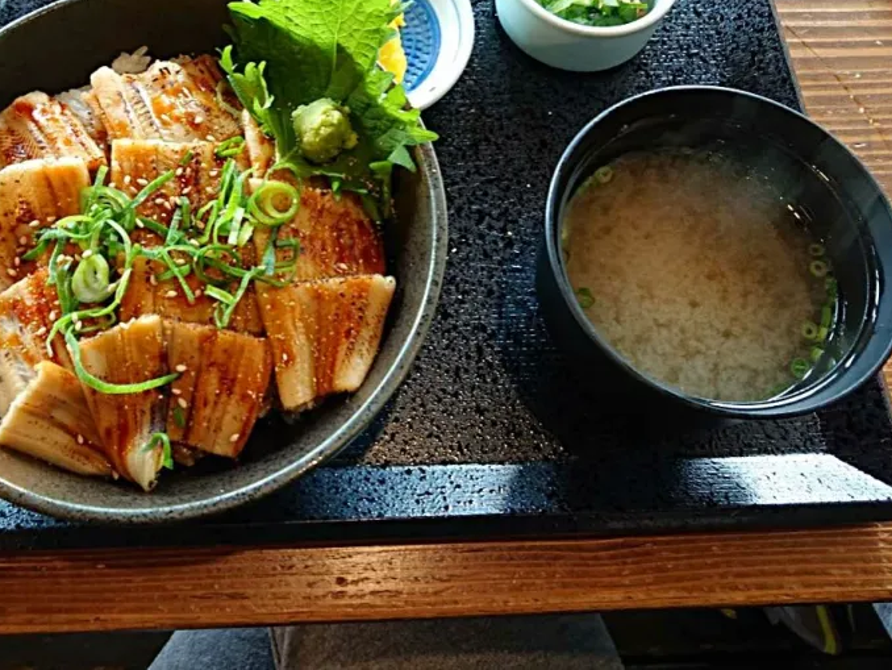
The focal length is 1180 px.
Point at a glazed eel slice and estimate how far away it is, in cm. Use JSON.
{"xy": [26, 136], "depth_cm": 39.8}
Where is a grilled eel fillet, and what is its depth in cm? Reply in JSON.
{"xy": [161, 211], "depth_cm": 38.0}
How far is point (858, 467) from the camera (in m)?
0.399
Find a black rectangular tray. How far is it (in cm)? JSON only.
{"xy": [491, 154], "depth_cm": 44.7}
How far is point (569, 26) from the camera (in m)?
0.433
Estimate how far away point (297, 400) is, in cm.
36.1
